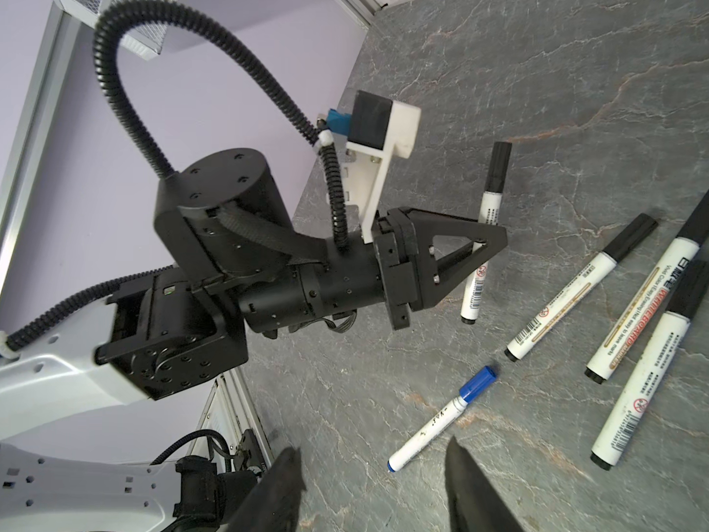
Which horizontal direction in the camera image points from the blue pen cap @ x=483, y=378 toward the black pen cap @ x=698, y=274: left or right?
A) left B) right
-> B
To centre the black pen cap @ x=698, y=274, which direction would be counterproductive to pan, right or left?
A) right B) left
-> B
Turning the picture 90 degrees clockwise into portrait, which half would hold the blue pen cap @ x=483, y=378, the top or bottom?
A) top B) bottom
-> B
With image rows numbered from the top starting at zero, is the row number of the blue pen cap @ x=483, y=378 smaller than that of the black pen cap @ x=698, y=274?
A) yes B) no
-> B
